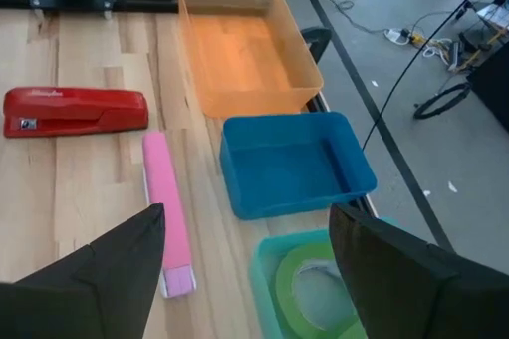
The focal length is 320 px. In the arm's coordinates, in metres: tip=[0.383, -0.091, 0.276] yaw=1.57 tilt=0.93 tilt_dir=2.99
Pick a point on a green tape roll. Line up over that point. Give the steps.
Green tape roll: at (313, 278)
Spot straight below the gripper: (179, 316)
Gap right in the image ≈ 0.162 m
Gap up in the image ≈ 0.044 m
Image right, in the arm's axes = (cos(yaw), sin(yaw)) = (cos(1.57), sin(1.57)) = (0.001, 1.000)
Image up, in the arm's axes = (-sin(yaw), cos(yaw)) = (-1.000, 0.001)
Move = gap right * image right + gap up * image up = 0.162 * (0.001, 1.000) + 0.044 * (-1.000, 0.001) = (-0.044, 0.162) m
New position = tip + move = (0.383, -0.091) + (-0.044, 0.162) = (0.339, 0.071) m
Distance to move = sqrt((-0.044)^2 + 0.162^2) = 0.168 m
Lined up before moving (within 0.02 m)? 0.168 >= 0.02, so no
